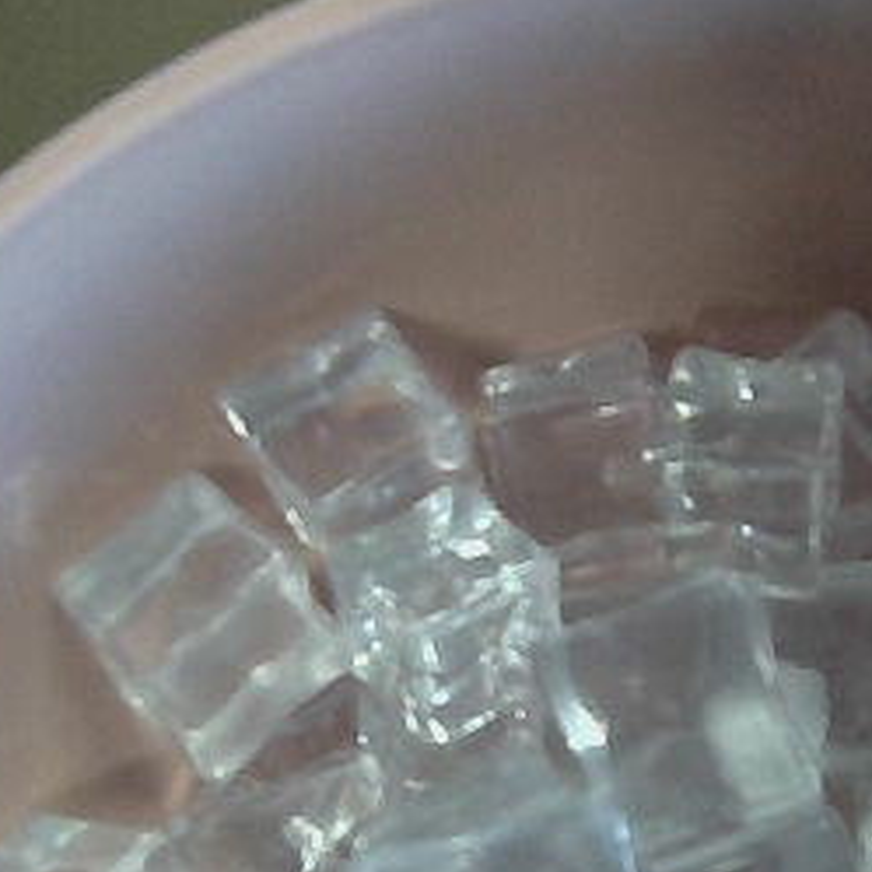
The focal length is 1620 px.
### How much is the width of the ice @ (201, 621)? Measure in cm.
2.7 centimetres

